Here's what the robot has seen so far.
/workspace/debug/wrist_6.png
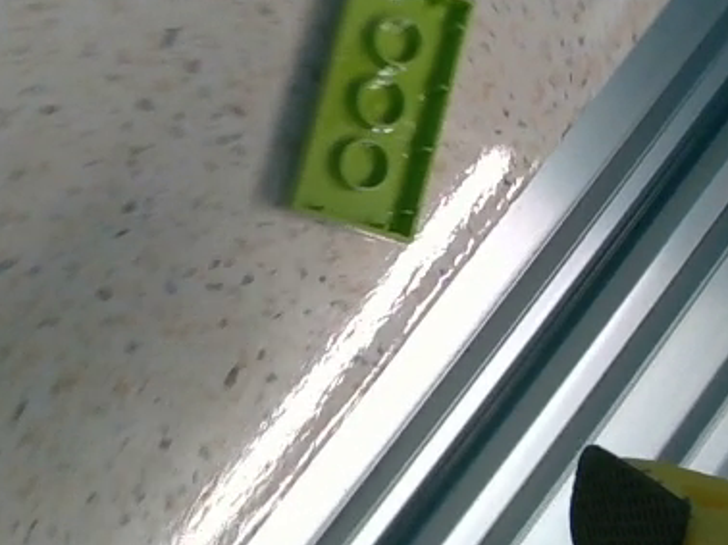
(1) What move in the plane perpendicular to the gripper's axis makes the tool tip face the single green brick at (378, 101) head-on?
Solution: Right by 2.4 cm / up by 1.4 cm
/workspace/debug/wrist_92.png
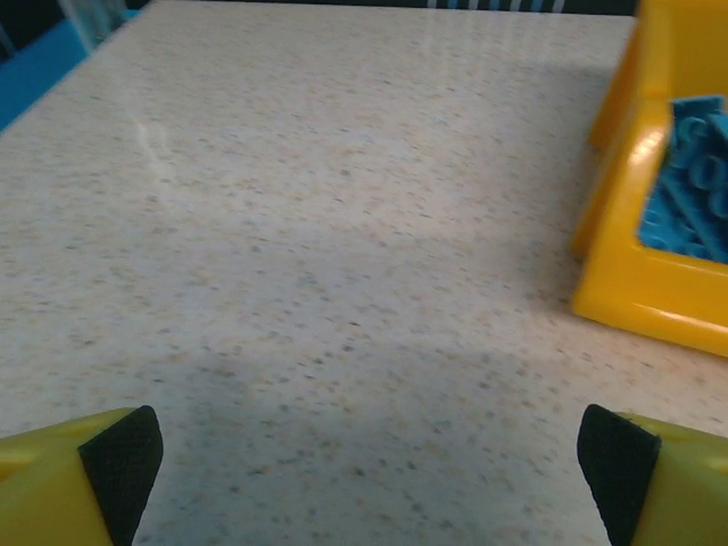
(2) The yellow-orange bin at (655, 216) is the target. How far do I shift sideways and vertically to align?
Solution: Right by 12.1 cm / up by 0.9 cm
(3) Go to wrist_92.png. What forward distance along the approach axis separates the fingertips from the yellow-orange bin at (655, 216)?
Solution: Approximately 11.3 cm
